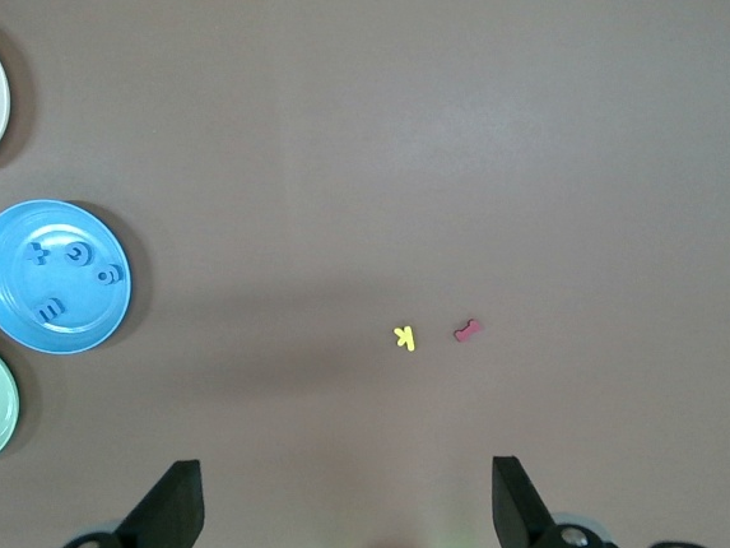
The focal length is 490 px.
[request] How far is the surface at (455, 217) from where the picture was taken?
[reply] 0.622 m from the camera.
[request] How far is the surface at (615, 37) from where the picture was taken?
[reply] 0.579 m from the camera.
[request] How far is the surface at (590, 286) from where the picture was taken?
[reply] 0.627 m from the camera.
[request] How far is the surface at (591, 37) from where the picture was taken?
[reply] 0.581 m from the camera.
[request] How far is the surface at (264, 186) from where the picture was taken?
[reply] 0.628 m from the camera.
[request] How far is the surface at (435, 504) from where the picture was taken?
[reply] 0.684 m from the camera.
